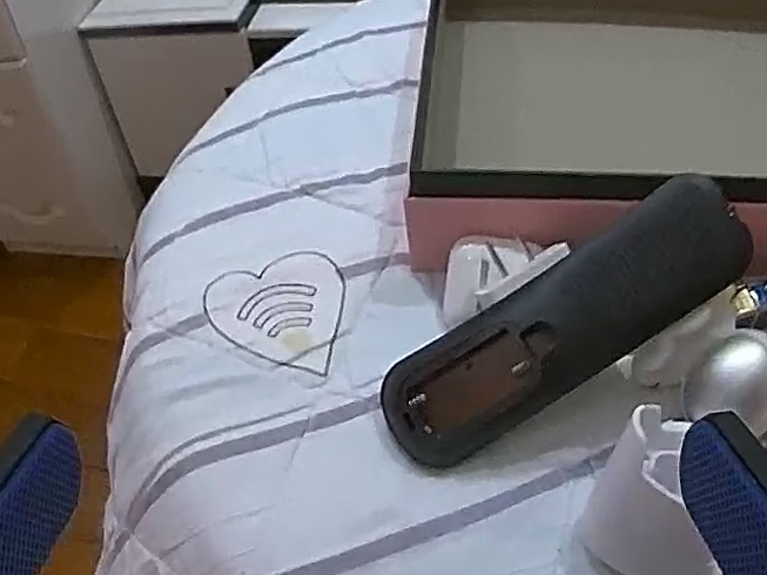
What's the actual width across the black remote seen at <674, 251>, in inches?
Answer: About 1.6 inches.
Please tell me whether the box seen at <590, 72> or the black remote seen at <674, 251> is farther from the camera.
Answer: The box.
